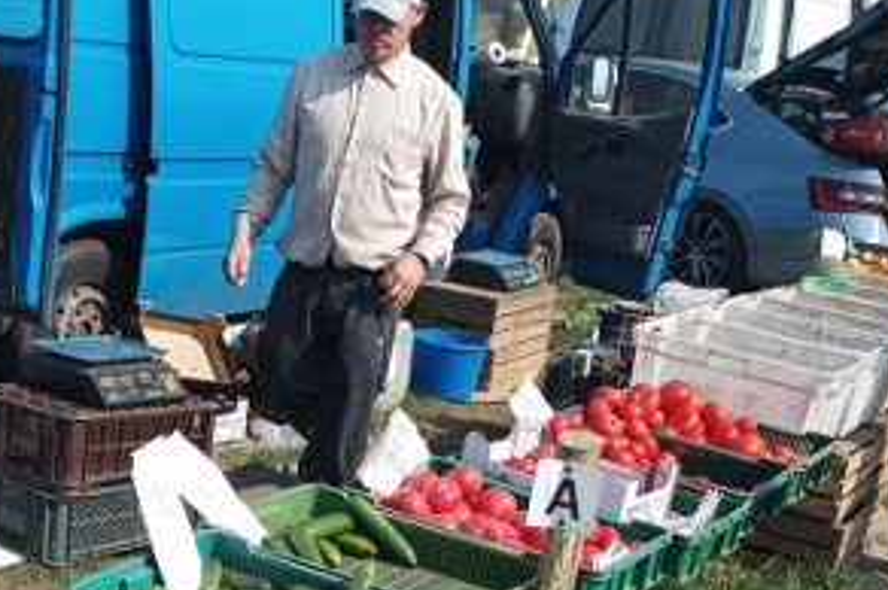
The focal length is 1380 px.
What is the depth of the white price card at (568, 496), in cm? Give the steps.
Edge pixels: (561, 460), (549, 529)
Actual size ≈ 16.4 cm
Apparent size = √((561 - 549)² + (529 - 460)²) = 70 px
Depth = focal length · actual size / apparent size = 1380 · 16.4 / 70 = 323.3 cm
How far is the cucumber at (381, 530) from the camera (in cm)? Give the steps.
Edge pixels: (348, 494), (413, 567)
Actual size ≈ 27.9 cm
Apparent size = √((413 - 348)² + (567 - 494)²) = 98 px
Depth = focal length · actual size / apparent size = 1380 · 27.9 / 98 = 392.9 cm
